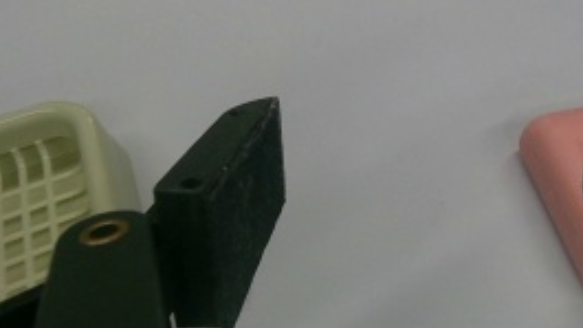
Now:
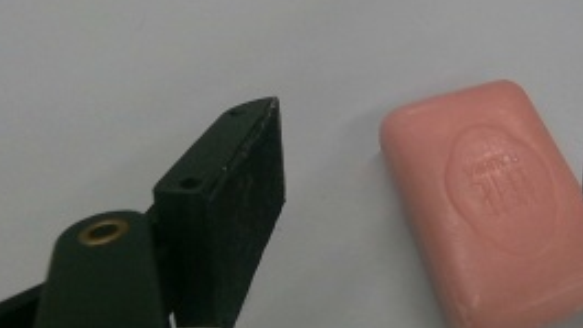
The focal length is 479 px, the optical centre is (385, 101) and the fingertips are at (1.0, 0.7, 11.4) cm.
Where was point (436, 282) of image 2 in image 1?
[578, 245]
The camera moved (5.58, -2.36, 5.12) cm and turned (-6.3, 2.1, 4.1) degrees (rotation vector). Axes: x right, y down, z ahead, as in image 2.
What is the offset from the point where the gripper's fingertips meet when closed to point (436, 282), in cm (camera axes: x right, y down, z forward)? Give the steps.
Same point in image 1: (578, 245)
Lens distortion: small
Without the rotation = (578, 245) rotated by (6.3, -2.1, -4.1) degrees = (561, 175)
Shift in x = 561 - 436 = 125 px
Pixels from centre = 561 - 385 = 176 px
Depth = (focal length · move right - pixels from centre · move ahead) / shift = (479 · 5.58 - 176 · 5.12) / 125 = (2672.82 - 901.12) / 125 = 1771.7 / 125 = 14.2 cm
Right of the camera = (x - centre x) · depth / focal length = (436 - 385) · 14.2 / 479 = 1.5 cm
Down from the camera = (y - centre y) · depth / focal length = (282 - 101) · 14.2 / 479 = 5.4 cm
Offset = (right, down, depth) - fingertips = (1.5, 5.4, 14.2) - (1.0, 0.7, 11.4) = (0.5, 4.7, 2.8) cm
Between the fingers? no
